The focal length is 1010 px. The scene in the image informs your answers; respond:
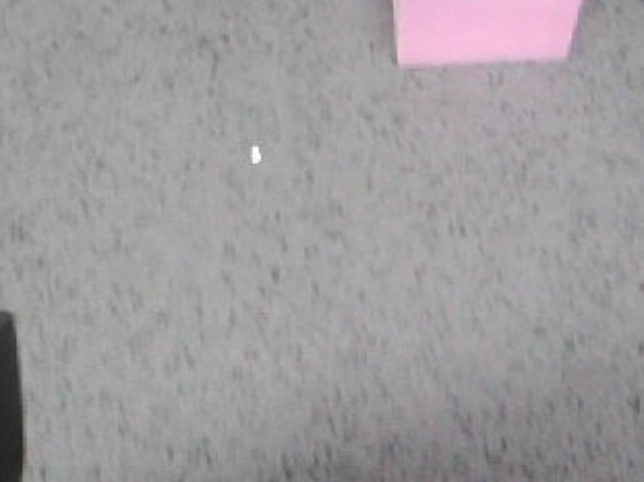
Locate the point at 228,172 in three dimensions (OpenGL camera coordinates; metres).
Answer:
(-0.032, 0.024, -0.350)

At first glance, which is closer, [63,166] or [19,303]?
[19,303]

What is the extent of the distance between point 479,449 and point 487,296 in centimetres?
4.8

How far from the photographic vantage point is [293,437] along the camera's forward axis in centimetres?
30.7

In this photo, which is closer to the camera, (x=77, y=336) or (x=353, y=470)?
(x=353, y=470)

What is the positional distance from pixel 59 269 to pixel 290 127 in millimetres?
91

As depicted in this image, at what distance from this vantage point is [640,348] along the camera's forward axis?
12.33 inches

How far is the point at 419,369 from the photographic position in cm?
31.4

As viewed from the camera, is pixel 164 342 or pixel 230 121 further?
pixel 230 121

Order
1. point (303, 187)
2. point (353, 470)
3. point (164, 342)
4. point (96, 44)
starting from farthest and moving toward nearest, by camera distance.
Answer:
point (96, 44) → point (303, 187) → point (164, 342) → point (353, 470)

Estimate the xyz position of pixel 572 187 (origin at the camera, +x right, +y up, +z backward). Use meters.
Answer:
(0.085, 0.018, -0.340)

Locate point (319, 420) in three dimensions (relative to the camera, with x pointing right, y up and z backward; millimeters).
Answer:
(0, -53, -309)

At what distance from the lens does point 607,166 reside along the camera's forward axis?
34.2 centimetres

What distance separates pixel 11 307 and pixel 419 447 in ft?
0.445

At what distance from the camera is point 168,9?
0.384 metres

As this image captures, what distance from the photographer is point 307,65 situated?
369 millimetres

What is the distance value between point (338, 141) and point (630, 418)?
0.131 metres

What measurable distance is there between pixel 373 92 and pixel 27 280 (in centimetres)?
13.4

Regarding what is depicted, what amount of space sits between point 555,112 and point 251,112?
108 millimetres

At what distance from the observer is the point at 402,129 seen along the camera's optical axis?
354 millimetres

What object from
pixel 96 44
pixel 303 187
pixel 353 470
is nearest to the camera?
pixel 353 470

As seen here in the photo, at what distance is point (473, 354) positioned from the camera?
315mm

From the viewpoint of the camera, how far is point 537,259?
329 mm
